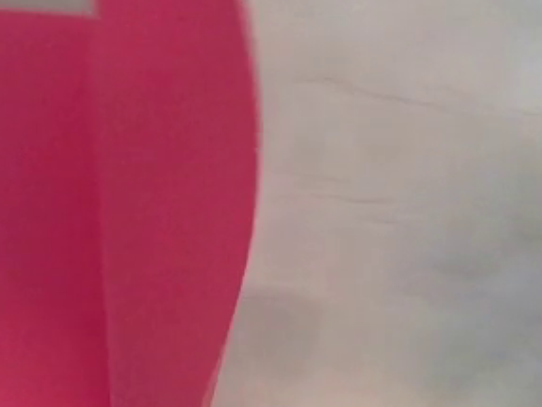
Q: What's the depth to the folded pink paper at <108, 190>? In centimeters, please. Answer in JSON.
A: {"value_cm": 17.2}
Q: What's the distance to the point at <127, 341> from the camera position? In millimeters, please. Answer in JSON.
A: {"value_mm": 174}
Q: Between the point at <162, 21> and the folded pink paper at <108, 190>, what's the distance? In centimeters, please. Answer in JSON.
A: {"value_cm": 4.4}
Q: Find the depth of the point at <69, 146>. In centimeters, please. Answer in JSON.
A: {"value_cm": 16.5}
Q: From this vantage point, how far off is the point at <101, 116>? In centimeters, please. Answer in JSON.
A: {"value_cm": 17.1}
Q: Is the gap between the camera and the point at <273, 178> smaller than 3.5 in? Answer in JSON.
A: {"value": false}
